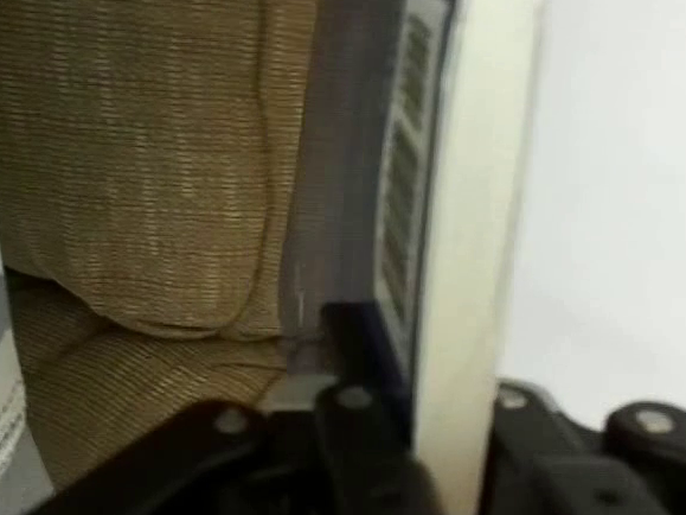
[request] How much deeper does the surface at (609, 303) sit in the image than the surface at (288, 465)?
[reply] by 46.9 cm
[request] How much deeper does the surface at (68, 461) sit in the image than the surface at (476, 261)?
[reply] by 38.3 cm
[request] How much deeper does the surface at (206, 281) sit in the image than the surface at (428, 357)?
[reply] by 37.3 cm
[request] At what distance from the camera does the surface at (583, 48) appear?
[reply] Around 56.2 cm.
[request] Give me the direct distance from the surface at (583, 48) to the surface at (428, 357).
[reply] About 48.6 cm apart.
